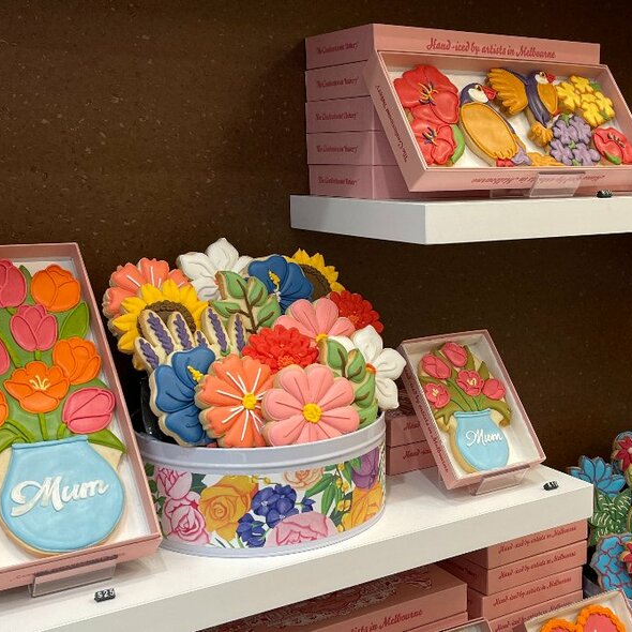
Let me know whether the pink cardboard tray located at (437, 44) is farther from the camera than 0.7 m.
yes

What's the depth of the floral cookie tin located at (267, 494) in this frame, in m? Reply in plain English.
It's 1.22 m away.

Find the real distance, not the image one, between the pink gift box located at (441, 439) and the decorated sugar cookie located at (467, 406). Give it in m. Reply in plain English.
It's about 0.05 m.

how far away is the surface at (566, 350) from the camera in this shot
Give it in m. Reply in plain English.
Maybe 1.74 m.

